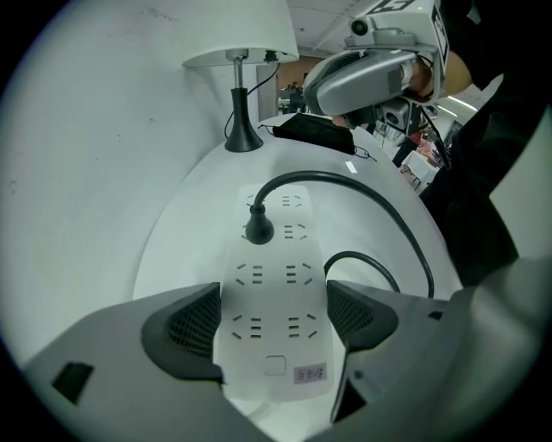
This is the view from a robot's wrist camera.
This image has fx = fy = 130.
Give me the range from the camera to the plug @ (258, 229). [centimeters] About 9.4 cm
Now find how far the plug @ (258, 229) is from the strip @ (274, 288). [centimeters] About 4.4 cm
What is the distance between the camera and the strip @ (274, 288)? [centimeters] About 8.5 cm
